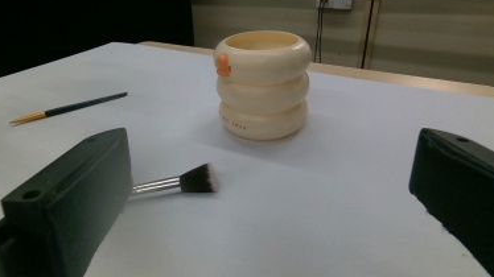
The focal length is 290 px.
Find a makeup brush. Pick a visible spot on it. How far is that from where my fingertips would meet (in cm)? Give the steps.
Where the fingertips would meet: at (266, 139), depth ≈ 11.2 cm
Makeup brush: at (196, 181), depth ≈ 24.1 cm
Ahead = object depth − fingertip depth = 24.1 − 11.2 = 12.9 cm
Right of the fingertips ≈ -4.9 cm
Down from the fingertips ≈ 4.5 cm
Straight-line distance = √(ahead² + right² + down²) = √(12.9² + (-4.9)² + 4.5²) = 14.5 cm
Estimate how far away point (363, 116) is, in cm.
34.2
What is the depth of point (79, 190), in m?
0.062
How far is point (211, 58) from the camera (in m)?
0.567
